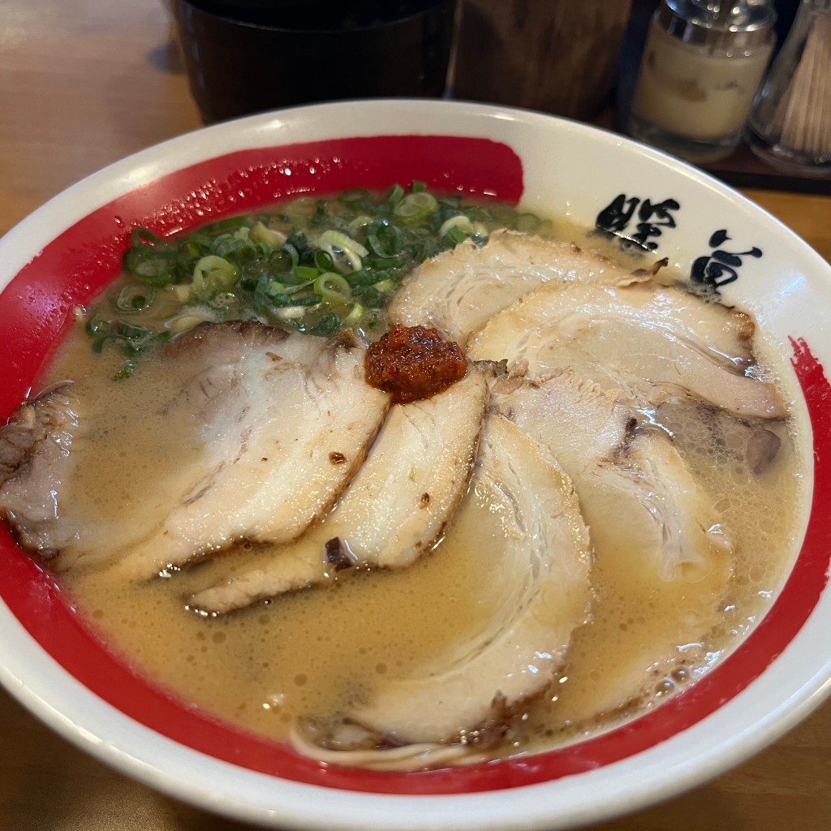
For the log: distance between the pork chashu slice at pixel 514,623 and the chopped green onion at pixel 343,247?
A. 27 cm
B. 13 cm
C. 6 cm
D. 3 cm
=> B.
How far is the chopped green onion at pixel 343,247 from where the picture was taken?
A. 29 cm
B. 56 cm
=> A.
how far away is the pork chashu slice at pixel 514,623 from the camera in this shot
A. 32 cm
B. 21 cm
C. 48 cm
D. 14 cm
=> B.
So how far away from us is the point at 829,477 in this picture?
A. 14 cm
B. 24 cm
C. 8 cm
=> B.
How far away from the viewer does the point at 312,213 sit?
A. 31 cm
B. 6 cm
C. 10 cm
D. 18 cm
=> A.
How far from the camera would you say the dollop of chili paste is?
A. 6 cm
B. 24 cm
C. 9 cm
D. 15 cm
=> B.
